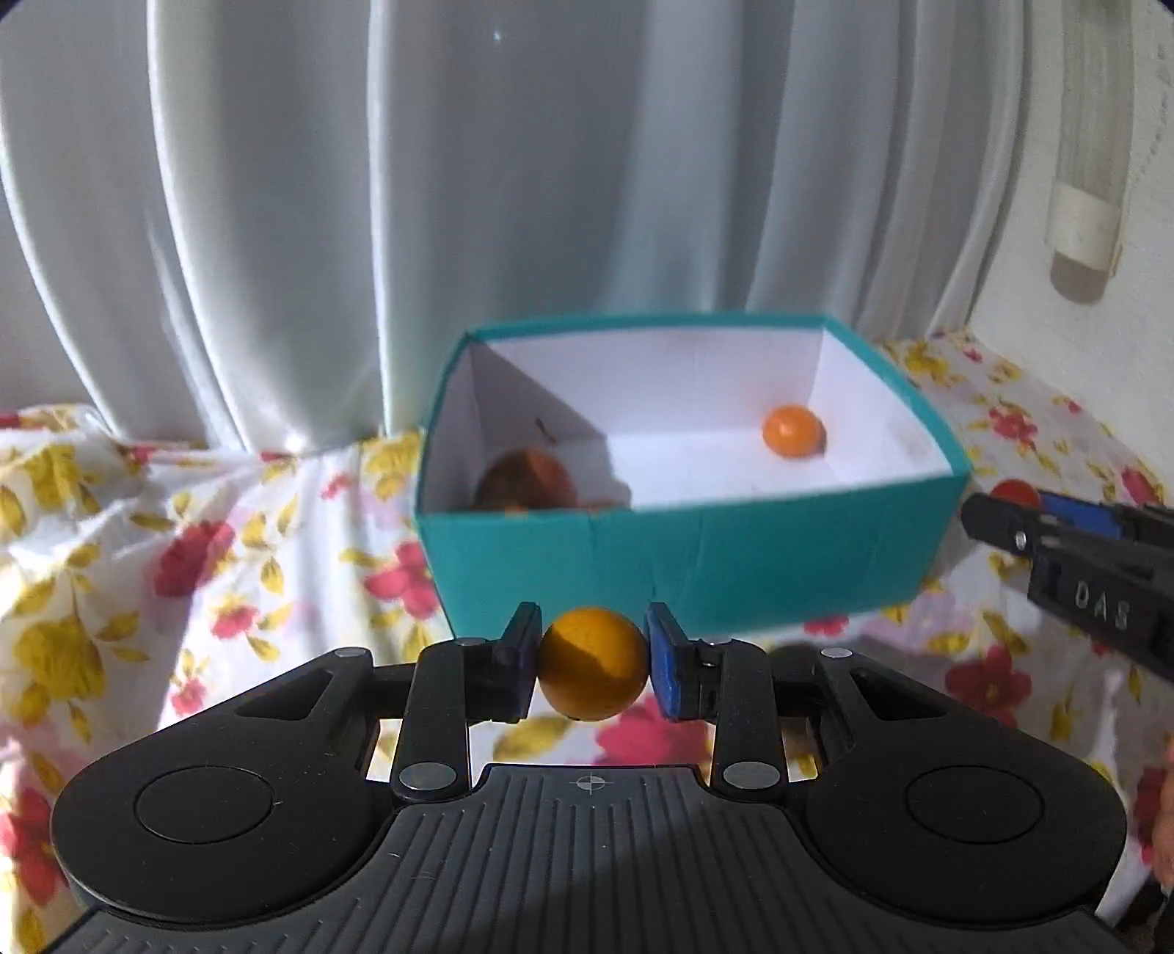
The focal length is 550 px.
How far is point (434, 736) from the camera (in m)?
0.070
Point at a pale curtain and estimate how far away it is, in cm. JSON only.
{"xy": [367, 221], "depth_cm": 35.2}
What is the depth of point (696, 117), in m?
0.371
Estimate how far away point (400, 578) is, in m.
0.346
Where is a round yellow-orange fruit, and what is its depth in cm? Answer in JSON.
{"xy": [593, 672], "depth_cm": 11.9}
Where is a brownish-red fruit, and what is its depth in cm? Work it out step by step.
Pixel: (525, 481)
Endpoints: (478, 483), (569, 476)
Size in pixels = sqrt((569 - 478)^2 + (483 - 476)^2) = 91 px
Actual size ≈ 5.9 cm
Depth = focal length * actual size / size in pixels = 550 * 5.9 / 91 = 35.7 cm
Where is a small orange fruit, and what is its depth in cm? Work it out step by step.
Pixel: (793, 431)
Endpoints: (793, 404), (793, 459)
Size in pixels = 459 - 404 = 55 px
Actual size ≈ 4.4 cm
Depth = focal length * actual size / size in pixels = 550 * 4.4 / 55 = 44.0 cm
